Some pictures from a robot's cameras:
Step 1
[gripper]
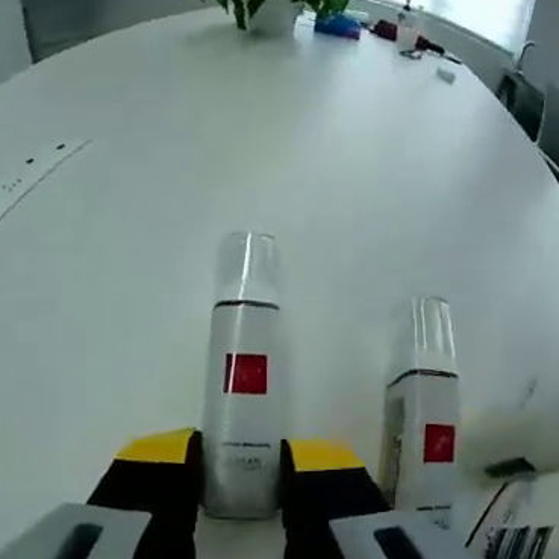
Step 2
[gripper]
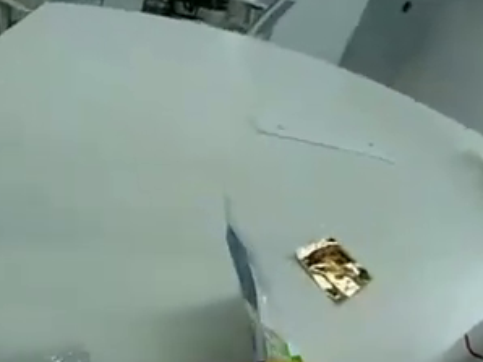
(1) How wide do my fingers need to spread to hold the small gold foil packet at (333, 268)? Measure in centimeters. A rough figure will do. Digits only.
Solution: 6
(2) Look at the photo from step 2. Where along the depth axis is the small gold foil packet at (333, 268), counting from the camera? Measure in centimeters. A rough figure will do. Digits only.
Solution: 30
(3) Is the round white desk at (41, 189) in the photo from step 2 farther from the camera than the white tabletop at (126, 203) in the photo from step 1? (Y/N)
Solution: Y
